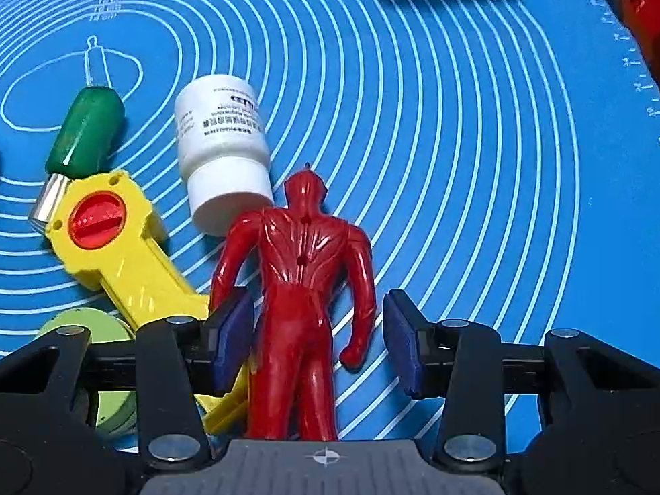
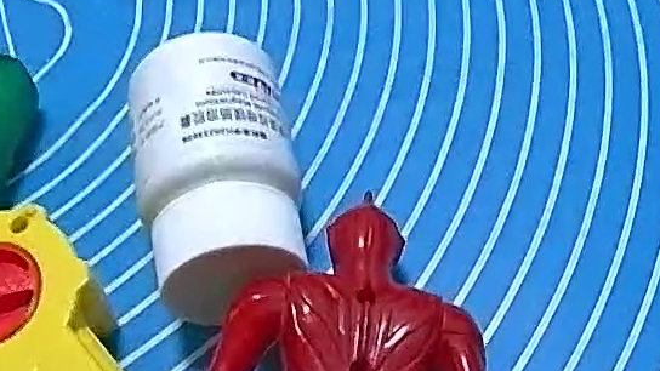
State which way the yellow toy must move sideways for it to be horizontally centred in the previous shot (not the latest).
right
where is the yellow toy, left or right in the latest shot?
left
